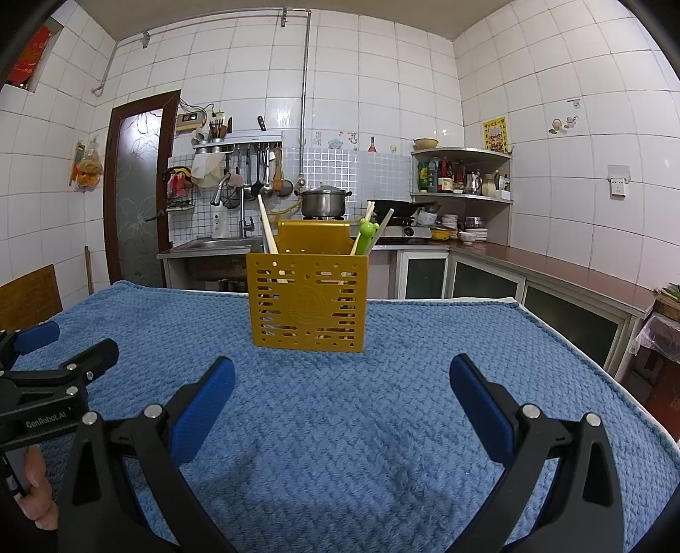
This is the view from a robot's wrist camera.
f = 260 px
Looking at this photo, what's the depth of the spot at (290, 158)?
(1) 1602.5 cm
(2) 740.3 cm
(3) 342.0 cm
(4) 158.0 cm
(4) 158.0 cm
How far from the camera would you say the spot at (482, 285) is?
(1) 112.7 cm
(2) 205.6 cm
(1) 112.7 cm
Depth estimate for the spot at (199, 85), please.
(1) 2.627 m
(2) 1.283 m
(2) 1.283 m
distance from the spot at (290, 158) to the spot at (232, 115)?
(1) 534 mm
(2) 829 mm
(1) 534 mm
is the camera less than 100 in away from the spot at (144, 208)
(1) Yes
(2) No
(1) Yes
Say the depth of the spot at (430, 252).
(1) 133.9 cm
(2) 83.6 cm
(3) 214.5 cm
(1) 133.9 cm
